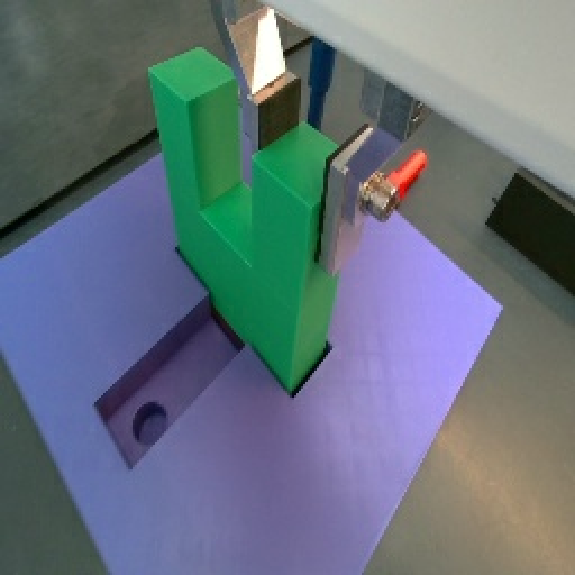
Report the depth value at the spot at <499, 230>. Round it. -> Approx. 32 centimetres.
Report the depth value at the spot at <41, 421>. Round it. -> Approx. 17 centimetres.
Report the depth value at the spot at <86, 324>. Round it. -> Approx. 19 centimetres.
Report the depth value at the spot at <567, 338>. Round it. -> Approx. 28 centimetres.
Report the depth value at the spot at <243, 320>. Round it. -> Approx. 20 centimetres.
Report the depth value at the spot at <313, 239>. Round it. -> Approx. 13 centimetres.
